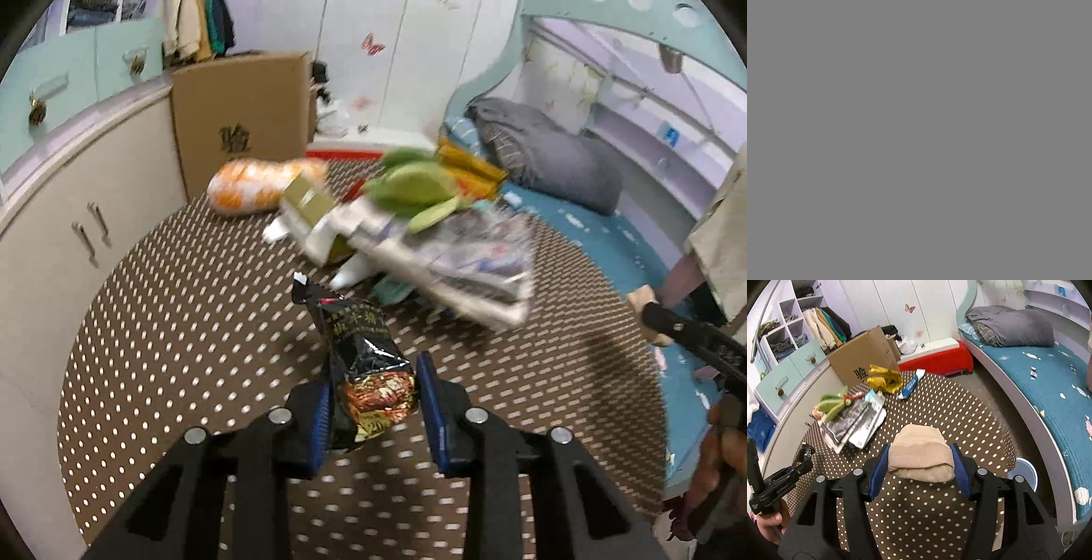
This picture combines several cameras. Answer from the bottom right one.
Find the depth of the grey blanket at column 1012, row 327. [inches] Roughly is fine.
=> 29
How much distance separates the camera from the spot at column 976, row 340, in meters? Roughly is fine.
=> 1.08
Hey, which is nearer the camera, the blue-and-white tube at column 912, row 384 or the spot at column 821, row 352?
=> blue-and-white tube at column 912, row 384
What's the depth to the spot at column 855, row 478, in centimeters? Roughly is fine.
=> 7
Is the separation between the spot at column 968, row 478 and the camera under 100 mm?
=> Yes.
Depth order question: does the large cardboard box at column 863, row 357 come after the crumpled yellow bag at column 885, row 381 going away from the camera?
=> Yes.
